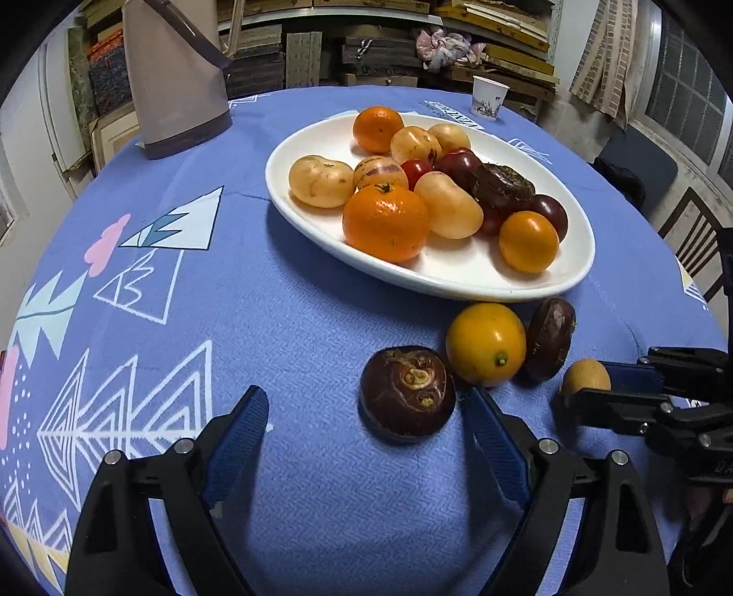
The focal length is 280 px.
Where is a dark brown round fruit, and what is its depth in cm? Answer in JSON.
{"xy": [408, 394], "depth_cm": 10.0}
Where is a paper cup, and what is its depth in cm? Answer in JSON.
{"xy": [489, 96], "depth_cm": 37.3}
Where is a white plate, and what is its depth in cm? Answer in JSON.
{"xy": [458, 284], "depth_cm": 11.3}
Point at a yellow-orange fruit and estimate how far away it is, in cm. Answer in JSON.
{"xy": [486, 344], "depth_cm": 10.3}
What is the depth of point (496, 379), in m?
0.105
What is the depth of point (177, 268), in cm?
16.0
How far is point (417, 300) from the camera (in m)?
0.152
